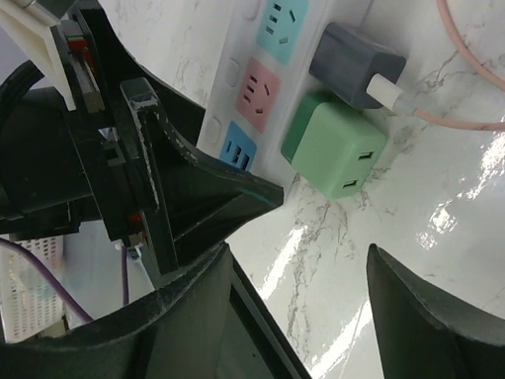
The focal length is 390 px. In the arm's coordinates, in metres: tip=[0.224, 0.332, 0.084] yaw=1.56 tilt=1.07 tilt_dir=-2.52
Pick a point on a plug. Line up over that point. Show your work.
Plug: pixel (348, 59)
Spot straight below the gripper: (402, 234)
Error right in the image ≈ -0.009 m
Error up in the image ≈ 0.083 m
Image right, in the arm's axes = (cos(yaw), sin(yaw)) = (cos(1.56), sin(1.56)) = (0.011, 1.000)
Image up, in the arm's axes = (-sin(yaw), cos(yaw)) = (-1.000, 0.011)
Move = error right × image right + error up × image up = -0.009 × (0.011, 1.000) + 0.083 × (-1.000, 0.011) = (-0.083, -0.008) m
New position = tip + move = (0.224, 0.332) + (-0.083, -0.008) = (0.141, 0.324) m
Distance to move = √((-0.083)² + (-0.008)²) = 0.083 m
Lined up already (within 0.02 m)? 0.083 ≥ 0.02, so no
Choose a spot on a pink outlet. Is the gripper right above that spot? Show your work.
Pink outlet: pixel (260, 84)
Spot straight below the gripper: (402, 234)
Error right in the image ≈ -0.073 m
Error up in the image ≈ 0.082 m
Image right, in the arm's axes = (cos(yaw), sin(yaw)) = (cos(1.56), sin(1.56)) = (0.011, 1.000)
Image up, in the arm's axes = (-sin(yaw), cos(yaw)) = (-1.000, 0.011)
Move = error right × image right + error up × image up = -0.073 × (0.011, 1.000) + 0.082 × (-1.000, 0.011) = (-0.083, -0.072) m
New position = tip + move = (0.224, 0.332) + (-0.083, -0.072) = (0.141, 0.260) m
Distance to move = √((-0.083)² + (-0.072)²) = 0.110 m
Lined up (within 0.02 m)? 0.110 ≥ 0.02, so no
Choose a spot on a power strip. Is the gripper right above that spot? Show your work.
Power strip: pixel (289, 2)
Spot straight below the gripper: (402, 234)
Error right in the image ≈ -0.046 m
Error up in the image ≈ 0.120 m
Image right, in the arm's axes = (cos(yaw), sin(yaw)) = (cos(1.56), sin(1.56)) = (0.011, 1.000)
Image up, in the arm's axes = (-sin(yaw), cos(yaw)) = (-1.000, 0.011)
Move = error right × image right + error up × image up = -0.046 × (0.011, 1.000) + 0.120 × (-1.000, 0.011) = (-0.121, -0.045) m
New position = tip + move = (0.224, 0.332) + (-0.121, -0.045) = (0.103, 0.287) m
Distance to move = √((-0.121)² + (-0.045)²) = 0.129 m
Lined up (within 0.02 m)? 0.129 ≥ 0.02, so no
